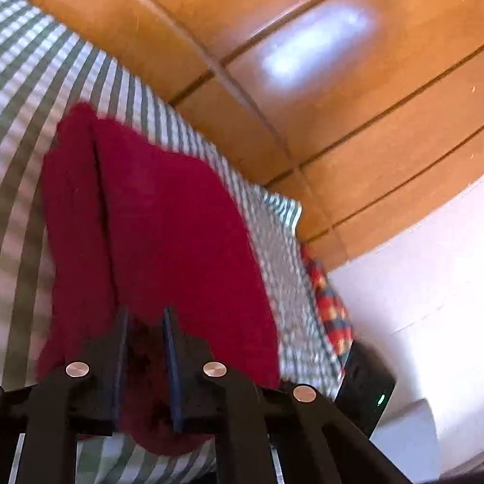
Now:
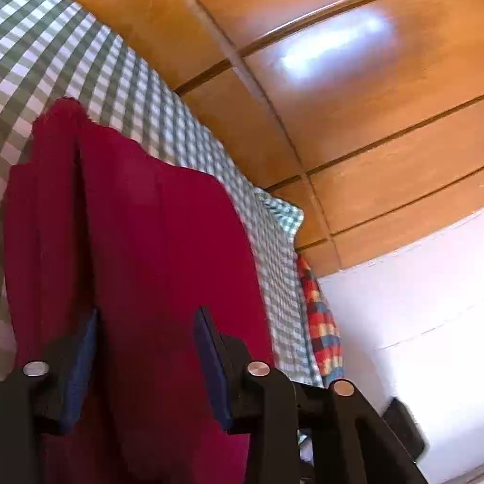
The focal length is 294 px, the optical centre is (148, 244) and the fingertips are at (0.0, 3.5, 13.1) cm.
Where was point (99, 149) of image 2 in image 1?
[114, 145]
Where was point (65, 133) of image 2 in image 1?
[85, 130]
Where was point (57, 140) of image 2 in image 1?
[79, 137]
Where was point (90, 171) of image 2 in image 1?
[106, 167]
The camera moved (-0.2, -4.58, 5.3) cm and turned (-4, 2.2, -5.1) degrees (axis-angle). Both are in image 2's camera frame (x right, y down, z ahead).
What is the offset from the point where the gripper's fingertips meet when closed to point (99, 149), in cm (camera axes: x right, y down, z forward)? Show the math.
Same point in image 1: (114, 145)
Lens distortion: too large to triangulate
Depth ≈ 15.5 cm
Right of the camera ≈ -2.7 cm
Down from the camera ≈ -5.2 cm
Offset = (right, down, depth) - fingertips = (-2.7, -5.2, 15.5) - (0.0, 3.5, 13.1) = (-2.7, -8.7, 2.4) cm
Between the fingers? no
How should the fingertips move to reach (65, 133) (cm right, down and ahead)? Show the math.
Same point in image 1: (85, 130)
Lens distortion: too large to triangulate
Depth ≈ 15.7 cm
Right of the camera ≈ -4.8 cm
Down from the camera ≈ -6.4 cm
Offset = (right, down, depth) - fingertips = (-4.8, -6.4, 15.7) - (0.0, 3.5, 13.1) = (-4.8, -9.9, 2.6) cm
Between the fingers? no
